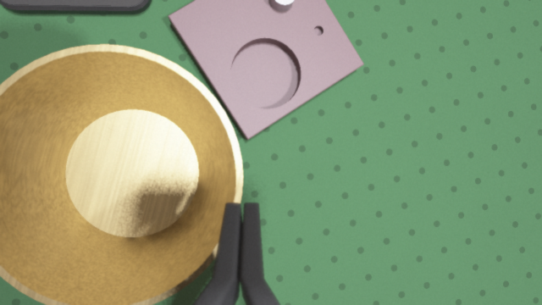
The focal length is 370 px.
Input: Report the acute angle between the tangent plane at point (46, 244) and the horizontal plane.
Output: 67°
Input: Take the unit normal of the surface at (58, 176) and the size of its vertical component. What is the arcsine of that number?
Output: 25°
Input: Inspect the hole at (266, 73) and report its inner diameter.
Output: 4 centimetres
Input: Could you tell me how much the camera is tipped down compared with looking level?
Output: 82°
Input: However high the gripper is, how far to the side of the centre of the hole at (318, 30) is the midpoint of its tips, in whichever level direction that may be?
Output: 10 centimetres
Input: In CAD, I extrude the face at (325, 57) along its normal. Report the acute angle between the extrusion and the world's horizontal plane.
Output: 90°
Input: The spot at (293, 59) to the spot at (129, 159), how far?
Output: 11 centimetres
